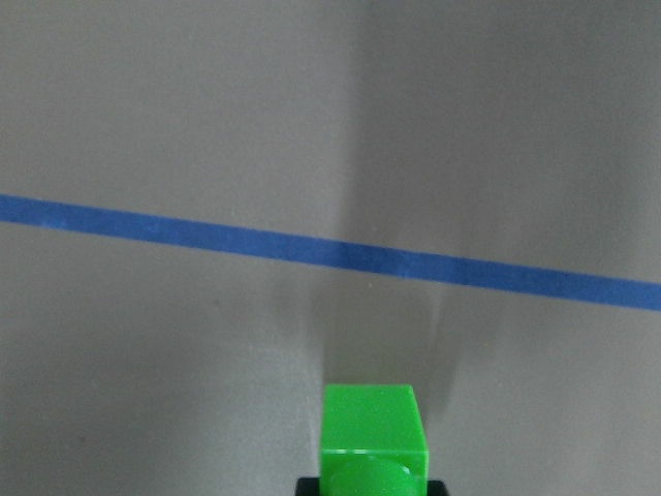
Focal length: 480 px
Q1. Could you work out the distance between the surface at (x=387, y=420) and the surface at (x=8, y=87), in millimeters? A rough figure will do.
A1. 181

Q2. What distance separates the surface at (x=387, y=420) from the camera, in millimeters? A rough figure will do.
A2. 148

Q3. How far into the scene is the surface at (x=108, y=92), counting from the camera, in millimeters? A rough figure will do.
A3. 176

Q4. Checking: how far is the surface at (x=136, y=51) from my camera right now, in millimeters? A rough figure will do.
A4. 173

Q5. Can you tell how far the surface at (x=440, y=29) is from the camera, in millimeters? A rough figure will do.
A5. 168

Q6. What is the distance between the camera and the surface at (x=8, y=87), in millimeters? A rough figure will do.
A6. 177

